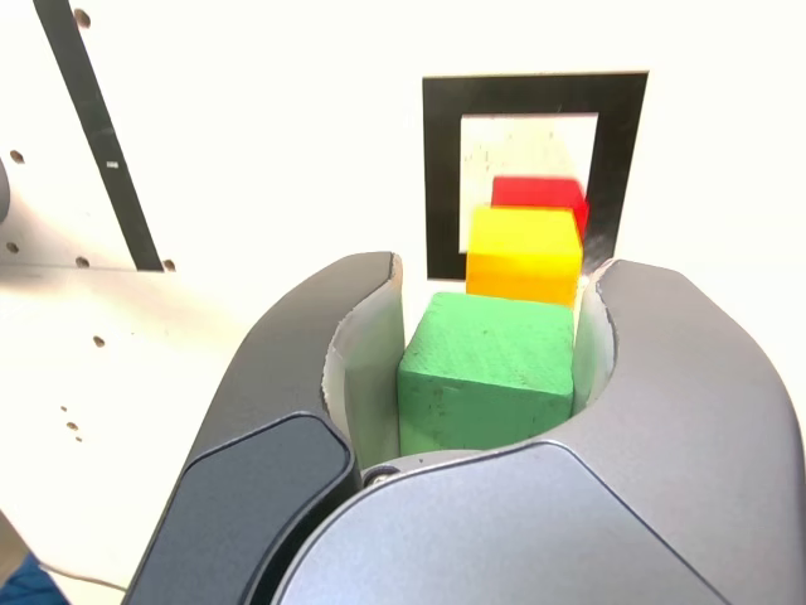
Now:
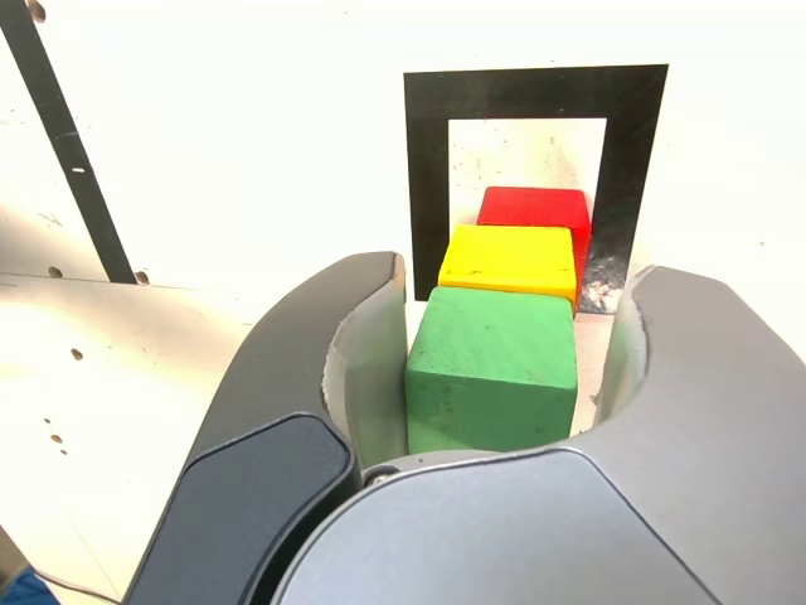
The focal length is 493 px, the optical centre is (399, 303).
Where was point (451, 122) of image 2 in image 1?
[463, 120]
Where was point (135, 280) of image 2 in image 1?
[162, 268]
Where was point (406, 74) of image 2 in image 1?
[424, 79]
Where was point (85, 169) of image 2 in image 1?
[118, 164]
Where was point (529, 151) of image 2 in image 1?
[531, 146]
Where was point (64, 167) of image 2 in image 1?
[99, 161]
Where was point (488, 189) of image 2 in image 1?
[495, 178]
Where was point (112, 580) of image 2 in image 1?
[121, 566]
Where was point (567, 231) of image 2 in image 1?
[569, 211]
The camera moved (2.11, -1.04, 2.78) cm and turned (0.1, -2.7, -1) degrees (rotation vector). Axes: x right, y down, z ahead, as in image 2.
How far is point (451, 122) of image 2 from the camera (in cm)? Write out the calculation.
In image 1: (463, 120)
Lens distortion: small
With the camera's turn undone = (463, 120) rotated by (-0.1, 2.7, 1) degrees = (490, 121)
Parallax in x = 490 − 451 = 39 px
Pixels from centre = 490 − 399 = 91 px
Depth = (focal length × move right − pixels from centre × move ahead) / parallax = (493 × 2.11 − 91 × 2.78) / 39 = (1040.23 − 252.98) / 39 = 787.25 / 39 = 20.2 cm
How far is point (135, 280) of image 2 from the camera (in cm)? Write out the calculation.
In image 1: (162, 268)
Lens distortion: small
With the camera's turn undone = (162, 268) rotated by (-0.1, 2.7, 1) degrees = (191, 266)
Parallax in x = 191 − 135 = 56 px
Pixels from centre = 191 − 399 = -208 px
Depth = (focal length × move right − pixels from centre × move ahead) / parallax = (493 × 2.11 − (-208) × 2.78) / 56 = (1040.23 − (-578.24)) / 56 = 1618.47 / 56 = 28.9 cm
